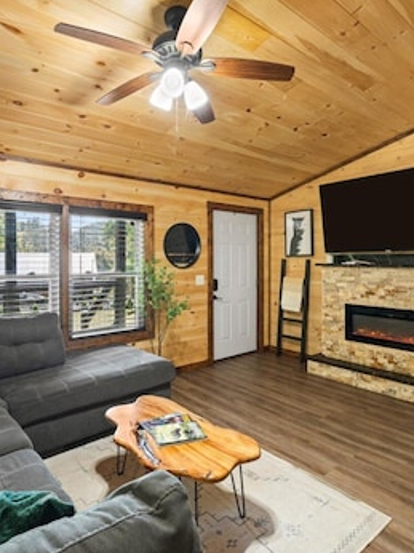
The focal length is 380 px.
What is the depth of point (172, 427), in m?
2.188
